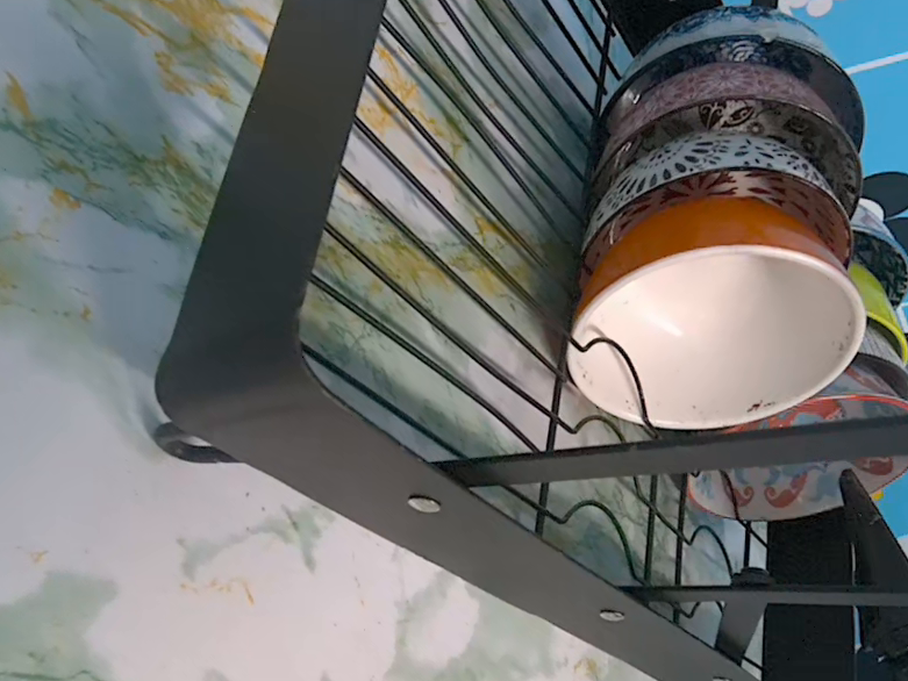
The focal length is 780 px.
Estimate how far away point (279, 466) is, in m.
0.190
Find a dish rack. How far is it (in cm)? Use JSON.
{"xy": [398, 300], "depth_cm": 27.8}
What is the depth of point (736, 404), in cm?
36.7
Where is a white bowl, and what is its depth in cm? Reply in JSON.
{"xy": [738, 324], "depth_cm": 35.4}
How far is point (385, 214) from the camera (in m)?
0.265
